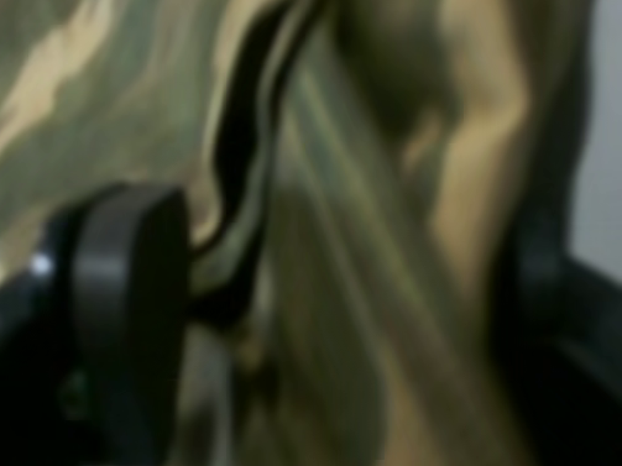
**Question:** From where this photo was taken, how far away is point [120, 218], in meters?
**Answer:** 0.085 m.

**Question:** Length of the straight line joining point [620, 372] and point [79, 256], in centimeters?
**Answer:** 6.3 cm.

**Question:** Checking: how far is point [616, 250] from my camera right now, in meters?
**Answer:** 0.105 m.

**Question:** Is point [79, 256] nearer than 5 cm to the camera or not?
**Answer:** Nope.

